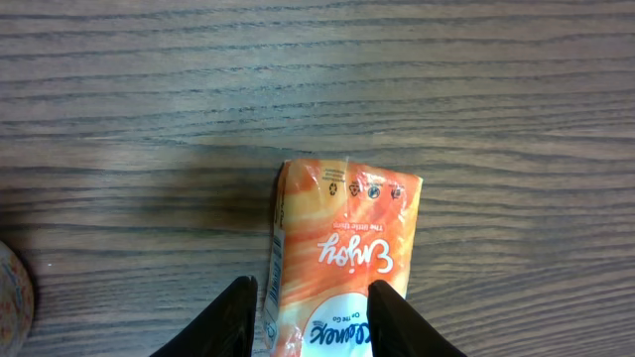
Straight-line distance, point [278, 335] to point [18, 243], in centimetres? Round it.

10 cm

Does point [135, 181] or point [454, 107] sit farther from the camera?

point [454, 107]

Please compute the straight-line distance between point [22, 326] and point [267, 106]. Answer in centimetres. Round it.

12 cm

Estimate the camera's range to point [278, 335]. Answer in centimetres. Round it.

11 cm

